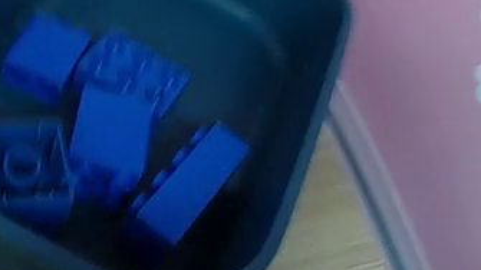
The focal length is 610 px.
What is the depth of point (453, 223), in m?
0.355
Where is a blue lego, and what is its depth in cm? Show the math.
Location: (203, 165)
Edge pixels: (165, 169), (207, 204)
Apparent size = √((207 − 165)² + (204 − 169)²) = 55 px
Actual size ≈ 2.3 cm
Distance = focal length × actual size ÷ apparent size = 610 × 2.3 ÷ 55 = 25.5 cm
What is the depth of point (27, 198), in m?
0.210
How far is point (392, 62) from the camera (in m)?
0.389
